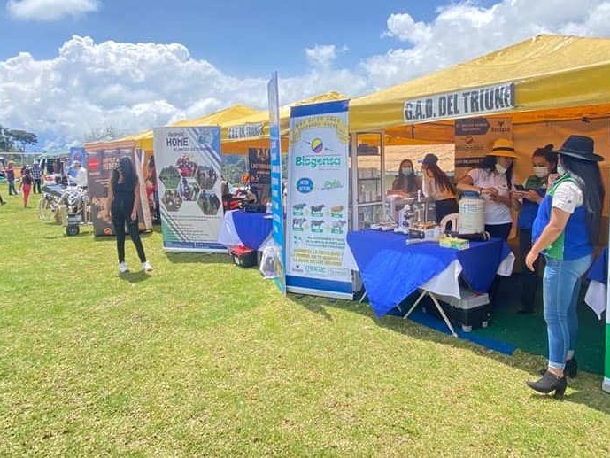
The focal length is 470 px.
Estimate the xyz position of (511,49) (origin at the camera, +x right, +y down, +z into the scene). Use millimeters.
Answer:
(1831, -1594, 4057)

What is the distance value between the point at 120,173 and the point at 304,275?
9.16 feet

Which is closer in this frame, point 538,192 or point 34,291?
point 538,192

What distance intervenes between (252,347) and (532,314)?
2.57 meters

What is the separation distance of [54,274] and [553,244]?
6110 millimetres

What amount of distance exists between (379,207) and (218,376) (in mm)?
2674

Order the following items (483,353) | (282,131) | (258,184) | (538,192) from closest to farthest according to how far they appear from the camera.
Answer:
(483,353), (538,192), (282,131), (258,184)

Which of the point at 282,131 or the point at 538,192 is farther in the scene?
the point at 282,131

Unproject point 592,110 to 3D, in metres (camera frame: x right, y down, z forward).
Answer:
(3.31, -1.36, 5.22)

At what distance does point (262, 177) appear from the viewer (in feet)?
25.6

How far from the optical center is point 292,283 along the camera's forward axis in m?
5.17

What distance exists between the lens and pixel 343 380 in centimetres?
311

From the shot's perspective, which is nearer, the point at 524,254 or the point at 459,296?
the point at 459,296

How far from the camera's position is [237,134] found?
7437 millimetres

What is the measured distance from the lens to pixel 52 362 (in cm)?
357

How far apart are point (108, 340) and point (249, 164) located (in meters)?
4.73

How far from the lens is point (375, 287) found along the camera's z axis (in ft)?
13.4

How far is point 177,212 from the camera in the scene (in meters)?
7.61

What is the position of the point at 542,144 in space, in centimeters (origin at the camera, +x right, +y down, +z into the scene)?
(327, -116, 629)

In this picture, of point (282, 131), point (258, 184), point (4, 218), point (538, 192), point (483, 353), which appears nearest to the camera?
point (483, 353)

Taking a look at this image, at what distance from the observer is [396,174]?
18.3 feet

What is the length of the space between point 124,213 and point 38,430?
12.3 feet

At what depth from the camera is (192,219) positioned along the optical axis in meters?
7.58
